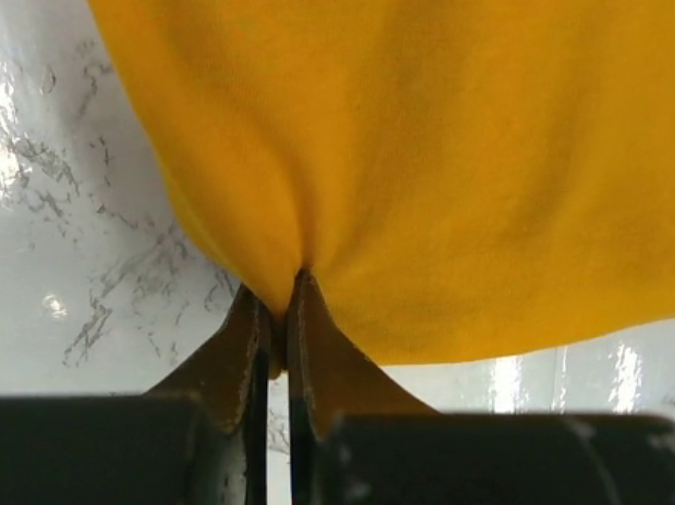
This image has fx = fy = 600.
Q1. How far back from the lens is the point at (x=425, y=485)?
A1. 3.2 cm.

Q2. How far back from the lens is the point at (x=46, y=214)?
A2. 12.7 cm.

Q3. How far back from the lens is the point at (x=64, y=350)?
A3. 14.2 cm.

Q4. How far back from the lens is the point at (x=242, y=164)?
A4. 13.1 cm.

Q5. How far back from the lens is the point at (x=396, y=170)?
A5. 14.4 cm.

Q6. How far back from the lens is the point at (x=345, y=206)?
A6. 14.4 cm.

